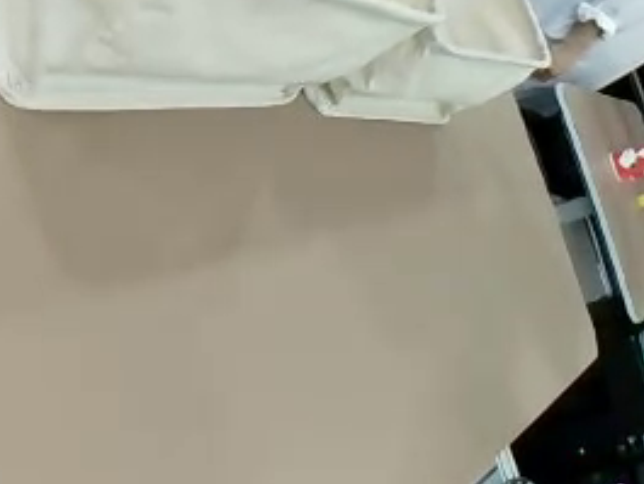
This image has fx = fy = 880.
Point <3, 222> and point <373, 71>: which one is nearer to the camera?
=> Point <3, 222>.
How far into the scene is point <373, 105>, counting from the camera?
=> 0.730 m.
Give me the depth of point <239, 305>.
=> 0.512 m.
